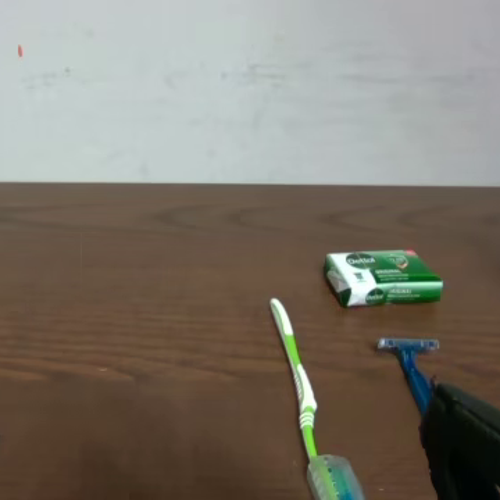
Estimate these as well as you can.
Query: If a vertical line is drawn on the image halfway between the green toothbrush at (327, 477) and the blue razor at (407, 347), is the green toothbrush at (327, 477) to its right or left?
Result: left
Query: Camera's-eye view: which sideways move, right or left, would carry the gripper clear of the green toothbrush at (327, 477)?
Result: left
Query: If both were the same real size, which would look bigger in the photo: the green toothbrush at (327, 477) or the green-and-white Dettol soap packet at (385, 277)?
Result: the green toothbrush
